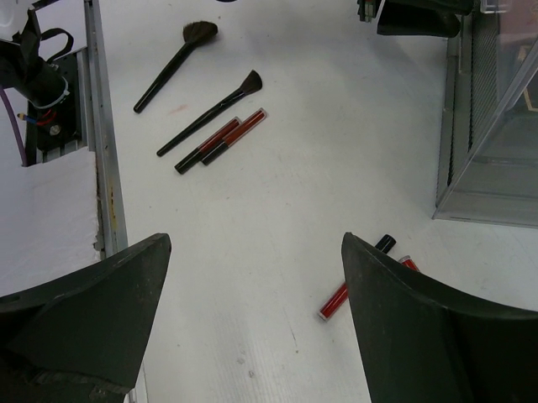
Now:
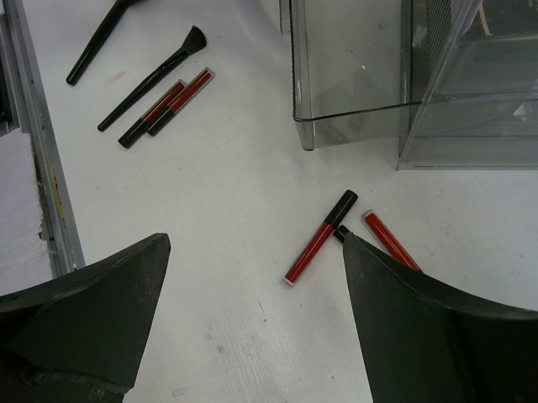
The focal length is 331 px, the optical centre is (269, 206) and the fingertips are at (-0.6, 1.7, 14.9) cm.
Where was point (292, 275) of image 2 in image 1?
[327, 310]
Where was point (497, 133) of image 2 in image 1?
[535, 194]
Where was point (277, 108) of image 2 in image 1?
[324, 151]
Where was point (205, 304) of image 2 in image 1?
[240, 328]
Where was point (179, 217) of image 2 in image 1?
[223, 243]
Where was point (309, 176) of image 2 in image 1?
[350, 218]
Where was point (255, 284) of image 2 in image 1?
[290, 315]
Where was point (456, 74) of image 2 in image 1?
[498, 141]
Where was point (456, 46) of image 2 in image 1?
[501, 119]
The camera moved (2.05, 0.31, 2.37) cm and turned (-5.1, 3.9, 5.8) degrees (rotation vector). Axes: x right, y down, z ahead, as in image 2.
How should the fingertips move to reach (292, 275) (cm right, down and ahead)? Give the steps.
In image 1: (327, 310)
Lens distortion: small
With the camera's turn undone = (327, 310) rotated by (5.1, -3.9, -5.8) degrees = (311, 273)
Disparity in x = 311 - 292 = 19 px
Pixels from centre = 311 - 269 = 42 px
Depth = (focal length * move right - pixels from centre * move ahead) / disparity = (331 * 2.05 - 42 * 2.37) / 19 = (678.55 - 99.54) / 19 = 579.01 / 19 = 30.5 cm
Right of the camera = (x - centre x) * depth / focal length = (292 - 269) * 30.5 / 331 = 2.1 cm
Down from the camera = (y - centre y) * depth / focal length = (275 - 206) * 30.5 / 331 = 6.4 cm
Offset = (right, down, depth) - fingertips = (2.1, 6.4, 30.5) - (-0.6, 1.7, 14.9) = (2.7, 4.7, 15.6) cm
Would the fingertips close on that exact spot? no
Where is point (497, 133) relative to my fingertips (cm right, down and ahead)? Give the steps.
In image 1: (535, 194)
Lens distortion: small
With the camera's turn undone = (535, 194) rotated by (5.1, -3.9, -5.8) degrees = (498, 141)
Disparity in y = 141 - 133 = 8 px, too small to triangulate
Depth by eye ≈ 24.4 cm
Right of the camera ≈ 17.1 cm
Down from the camera ≈ -5.5 cm
Offset = (right, down, depth) - fingertips = (17.1, -5.5, 24.4) - (-0.6, 1.7, 14.9) = (17.7, -7.2, 9.5) cm
Would the fingertips close on that exact spot? no
